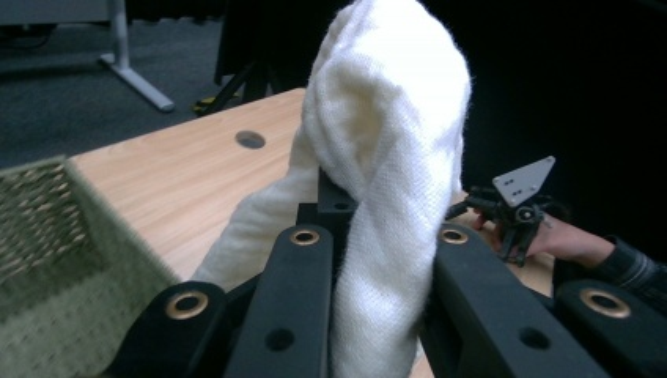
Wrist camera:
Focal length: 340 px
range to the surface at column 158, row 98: 1.571 m
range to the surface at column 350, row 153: 0.093 m
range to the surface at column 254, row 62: 1.572 m
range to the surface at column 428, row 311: 0.076 m
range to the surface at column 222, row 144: 0.536 m
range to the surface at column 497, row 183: 0.481 m
